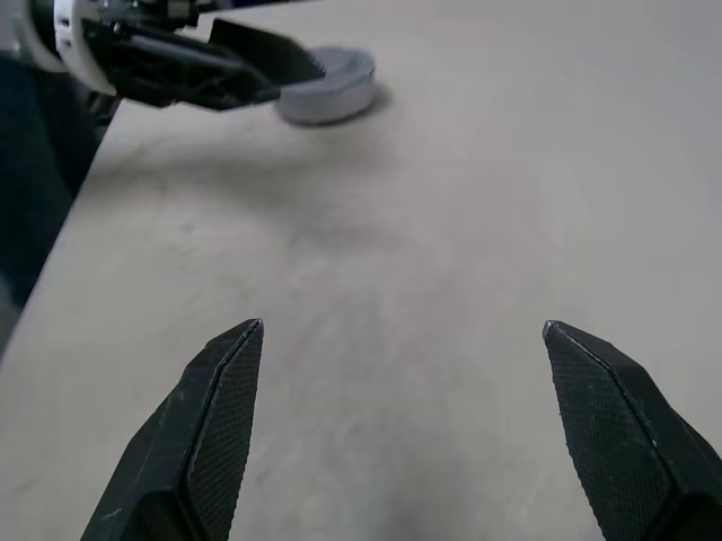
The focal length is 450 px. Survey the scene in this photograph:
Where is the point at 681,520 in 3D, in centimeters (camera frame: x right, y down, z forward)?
(4.5, 3.5, 6.1)

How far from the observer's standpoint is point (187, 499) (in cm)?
6.1

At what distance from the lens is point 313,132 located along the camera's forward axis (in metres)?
0.357

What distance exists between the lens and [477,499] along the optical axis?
0.503 feet

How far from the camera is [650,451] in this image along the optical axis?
0.065 meters

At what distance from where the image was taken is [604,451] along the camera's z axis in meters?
0.076

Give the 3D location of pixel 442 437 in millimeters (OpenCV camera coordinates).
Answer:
(33, 66, 171)

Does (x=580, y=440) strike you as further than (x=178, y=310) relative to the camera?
No

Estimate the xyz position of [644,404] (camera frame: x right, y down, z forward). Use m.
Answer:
(0.047, 0.022, 0.071)

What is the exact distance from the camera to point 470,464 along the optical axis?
0.162 meters

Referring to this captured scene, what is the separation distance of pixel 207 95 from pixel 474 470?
0.199 metres

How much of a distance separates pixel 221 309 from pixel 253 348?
0.152 metres

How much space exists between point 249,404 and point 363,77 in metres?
0.320

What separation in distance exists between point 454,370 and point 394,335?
33 millimetres

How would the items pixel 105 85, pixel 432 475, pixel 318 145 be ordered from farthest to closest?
1. pixel 318 145
2. pixel 105 85
3. pixel 432 475

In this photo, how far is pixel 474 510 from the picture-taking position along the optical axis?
152mm

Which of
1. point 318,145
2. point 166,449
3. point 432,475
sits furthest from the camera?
point 318,145

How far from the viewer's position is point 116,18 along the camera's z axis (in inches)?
8.60

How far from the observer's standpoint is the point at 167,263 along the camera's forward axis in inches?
10.61

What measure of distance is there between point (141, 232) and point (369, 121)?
19.4 cm

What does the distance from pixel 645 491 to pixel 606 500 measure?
0.038 feet

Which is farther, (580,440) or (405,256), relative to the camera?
(405,256)

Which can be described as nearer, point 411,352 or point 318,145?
point 411,352
